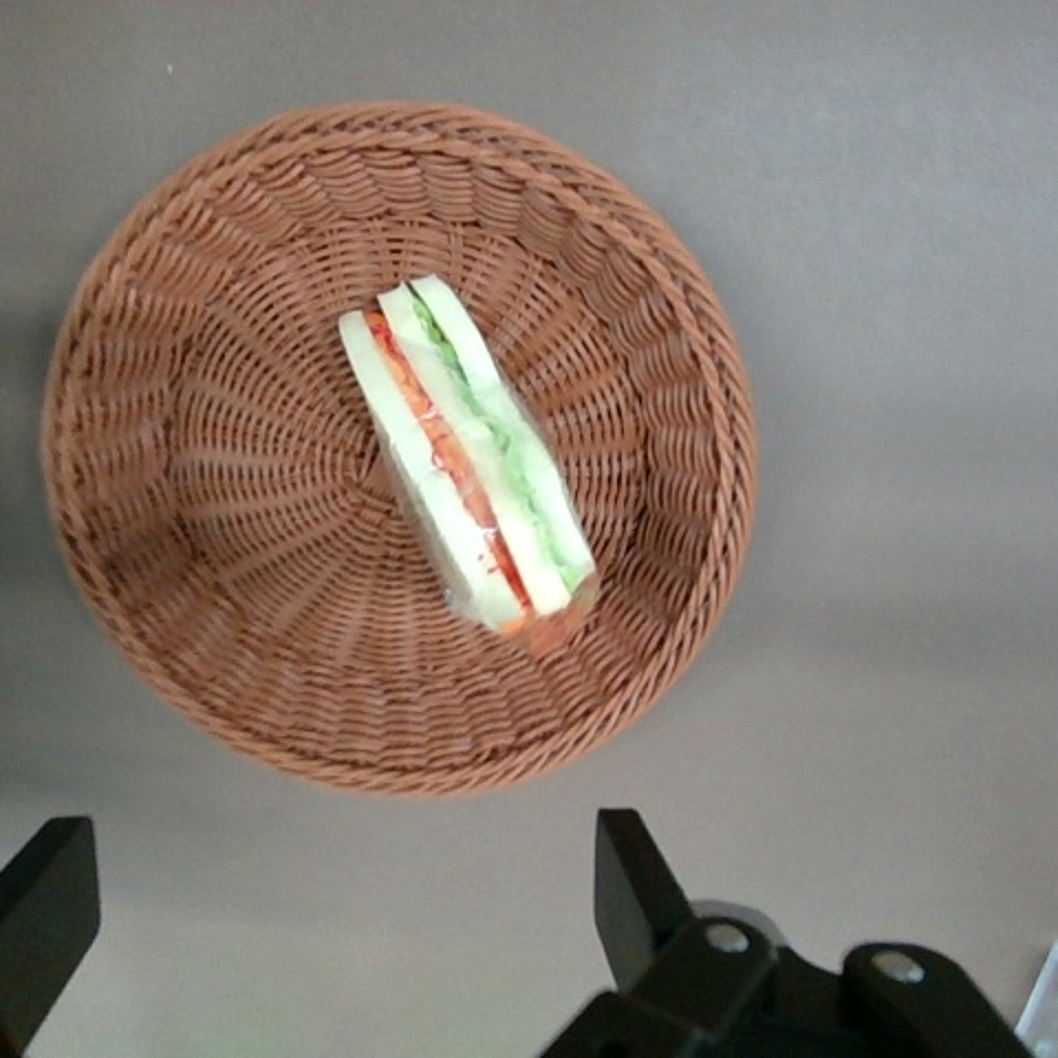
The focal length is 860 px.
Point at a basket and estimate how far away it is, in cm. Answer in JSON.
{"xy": [192, 554], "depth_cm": 41.2}
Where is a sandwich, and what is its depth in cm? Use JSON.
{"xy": [468, 452], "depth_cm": 30.4}
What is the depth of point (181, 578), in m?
0.406
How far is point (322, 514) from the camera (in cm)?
39.8
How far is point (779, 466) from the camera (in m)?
0.396
